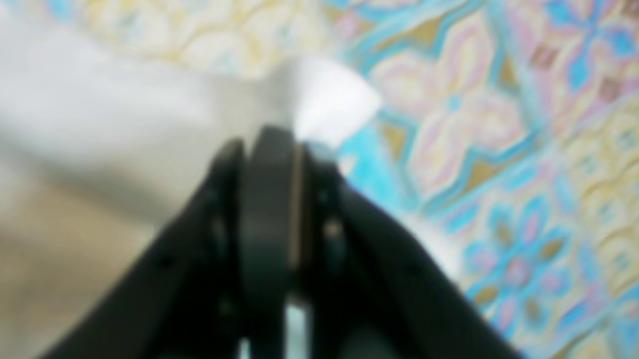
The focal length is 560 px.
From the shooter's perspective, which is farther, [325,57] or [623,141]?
[623,141]

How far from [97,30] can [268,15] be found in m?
0.067

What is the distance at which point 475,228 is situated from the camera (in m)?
0.263

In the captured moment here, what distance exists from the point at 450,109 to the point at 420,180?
3.5 centimetres

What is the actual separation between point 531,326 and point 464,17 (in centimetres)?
15.1

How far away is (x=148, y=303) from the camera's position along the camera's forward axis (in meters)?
0.073

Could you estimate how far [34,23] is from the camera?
195 millimetres

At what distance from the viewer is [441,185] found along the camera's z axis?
0.256 metres

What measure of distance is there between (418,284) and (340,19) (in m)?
0.181

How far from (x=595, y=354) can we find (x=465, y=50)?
0.171 m

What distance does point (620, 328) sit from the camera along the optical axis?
299mm

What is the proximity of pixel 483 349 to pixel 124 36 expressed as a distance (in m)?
0.183

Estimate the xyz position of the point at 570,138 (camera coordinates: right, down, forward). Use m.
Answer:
(0.123, -0.019, 0.284)

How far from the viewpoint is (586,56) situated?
11.36 inches

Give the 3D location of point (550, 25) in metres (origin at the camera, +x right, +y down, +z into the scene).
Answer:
(0.110, -0.073, 0.280)

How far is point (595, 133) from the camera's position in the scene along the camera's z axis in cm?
29.0

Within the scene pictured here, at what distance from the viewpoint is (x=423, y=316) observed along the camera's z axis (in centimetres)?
7.2

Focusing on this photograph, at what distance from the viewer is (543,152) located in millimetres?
278

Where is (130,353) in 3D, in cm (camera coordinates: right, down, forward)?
(-2.2, 2.1, 6.4)
